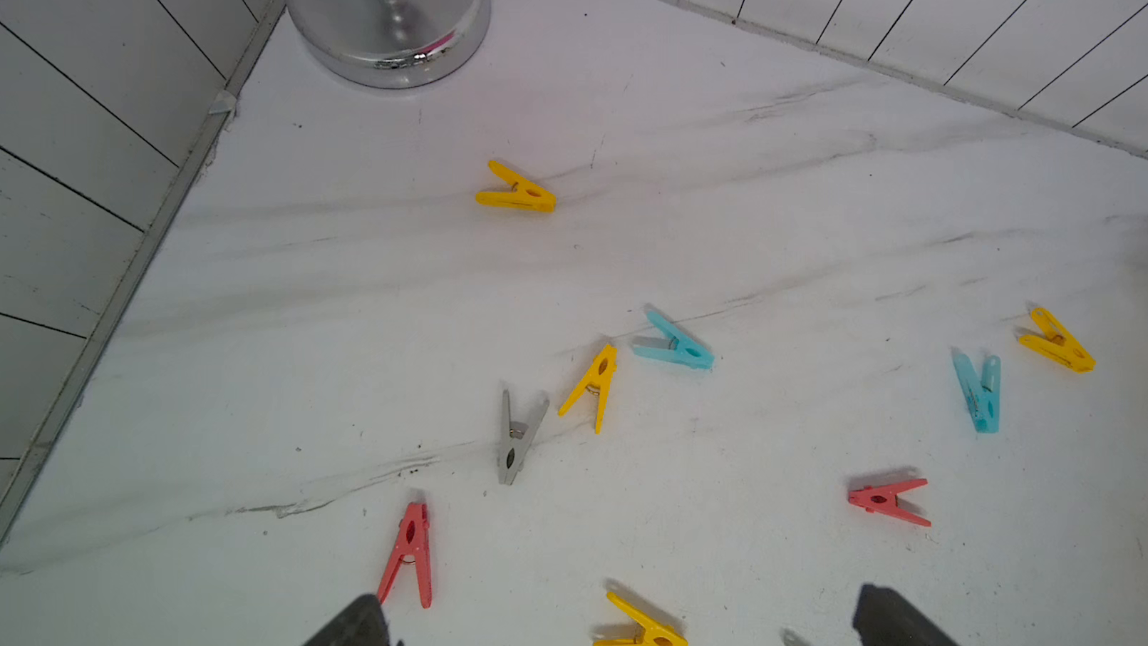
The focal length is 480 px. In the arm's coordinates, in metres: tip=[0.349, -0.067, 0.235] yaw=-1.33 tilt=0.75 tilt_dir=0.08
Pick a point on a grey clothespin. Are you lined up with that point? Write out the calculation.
Grey clothespin: at (519, 430)
Spot straight below the gripper: (556, 518)
Gap right in the picture ≈ -0.025 m
Gap up in the picture ≈ 0.052 m
Picture right, in the arm's axes = (cos(yaw), sin(yaw)) = (cos(-1.33), sin(-1.33)) = (0.238, -0.971)
Picture up, in the arm's axes = (-sin(yaw), cos(yaw)) = (0.971, 0.238)
Move = gap right * picture right + gap up * picture up = -0.025 * (0.238, -0.971) + 0.052 * (0.971, 0.238) = (0.045, 0.037) m
Target = tip + move = (0.349, -0.067) + (0.045, 0.037) = (0.394, -0.030) m
Length of the move = sqrt(0.045^2 + 0.037^2) = 0.058 m
Lined up (within 0.02 m)? 0.058 >= 0.02, so no
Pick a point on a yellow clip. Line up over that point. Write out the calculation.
Yellow clip: at (529, 198)
Spot straight below the gripper: (556, 518)
Gap right in the picture ≈ -0.026 m
Gap up in the picture ≈ 0.206 m
Picture right, in the arm's axes = (cos(yaw), sin(yaw)) = (cos(-1.33), sin(-1.33)) = (0.238, -0.971)
Picture up, in the arm's axes = (-sin(yaw), cos(yaw)) = (0.971, 0.238)
Move = gap right * picture right + gap up * picture up = -0.026 * (0.238, -0.971) + 0.206 * (0.971, 0.238) = (0.194, 0.074) m
Target = tip + move = (0.349, -0.067) + (0.194, 0.074) = (0.543, 0.007) m
Length of the move = sqrt(0.194^2 + 0.074^2) = 0.208 m
Lined up before the move (within 0.02 m)? 0.208 >= 0.02, so no
